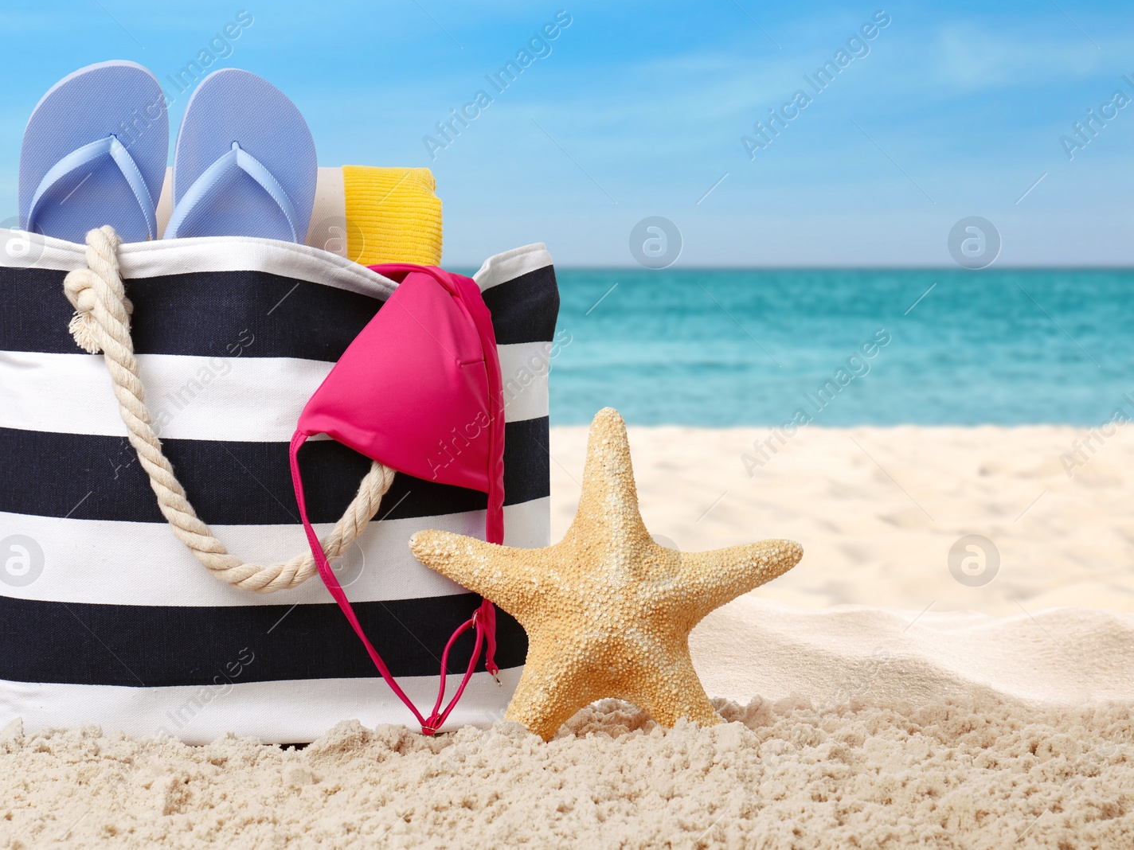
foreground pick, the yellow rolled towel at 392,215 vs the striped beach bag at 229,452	The striped beach bag.
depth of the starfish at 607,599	792 mm.
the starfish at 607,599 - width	252 mm.
